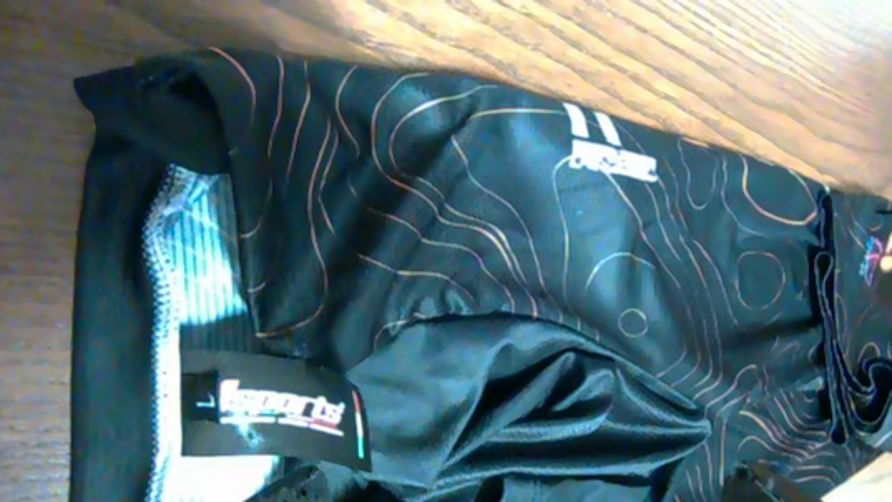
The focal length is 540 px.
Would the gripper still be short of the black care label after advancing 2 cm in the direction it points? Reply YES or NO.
YES
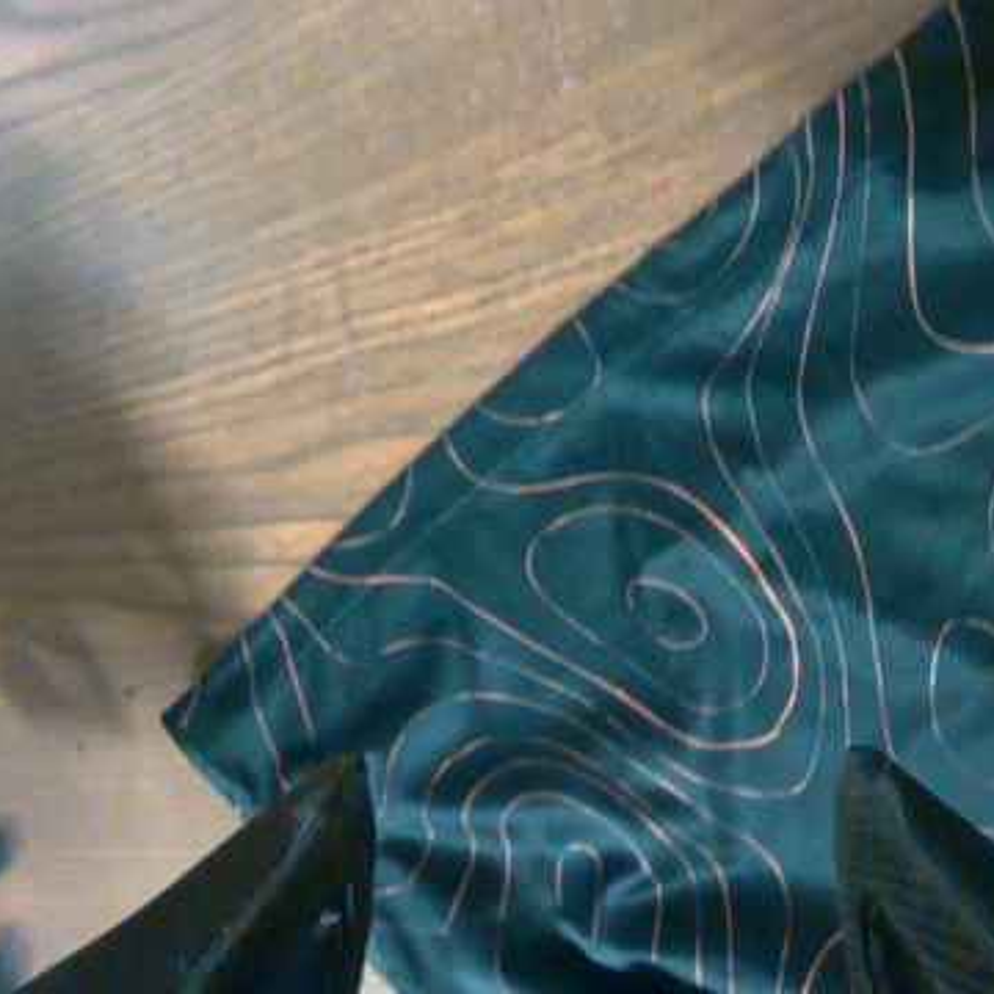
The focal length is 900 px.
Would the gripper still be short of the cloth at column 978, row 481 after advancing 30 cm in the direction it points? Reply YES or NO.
NO
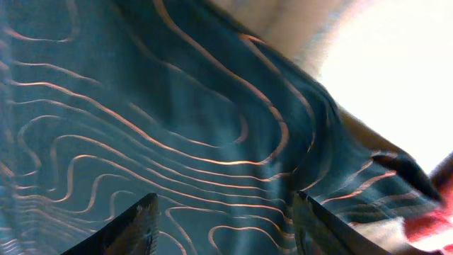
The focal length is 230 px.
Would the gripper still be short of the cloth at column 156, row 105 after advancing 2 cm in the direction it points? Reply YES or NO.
YES
